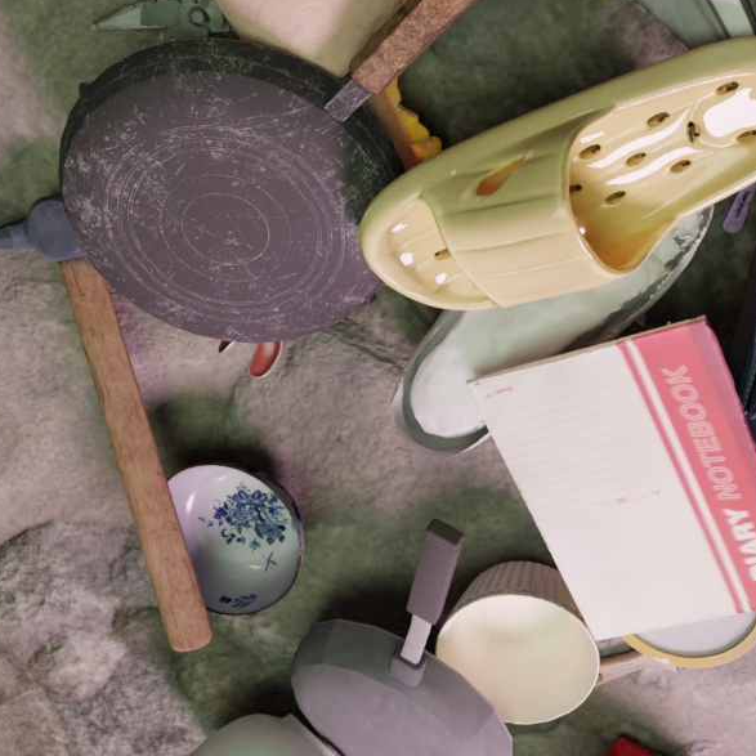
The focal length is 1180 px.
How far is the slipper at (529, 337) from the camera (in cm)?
73.1
